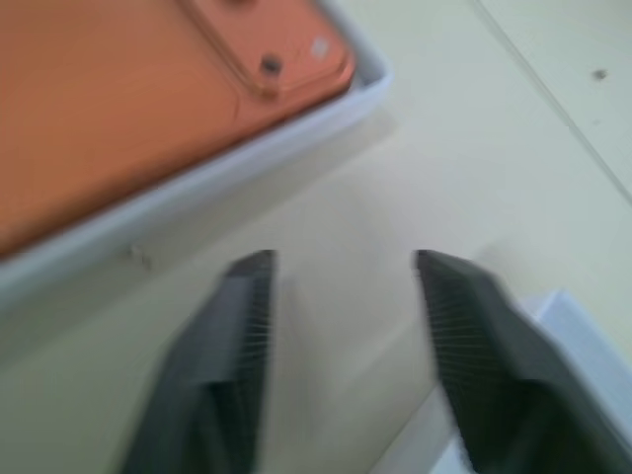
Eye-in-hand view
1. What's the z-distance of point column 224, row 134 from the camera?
4.5 inches
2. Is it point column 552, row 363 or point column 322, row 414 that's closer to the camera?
point column 552, row 363
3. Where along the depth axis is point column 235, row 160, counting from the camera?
4.6 inches
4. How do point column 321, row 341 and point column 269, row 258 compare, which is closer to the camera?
point column 269, row 258
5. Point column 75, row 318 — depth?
4.0 inches
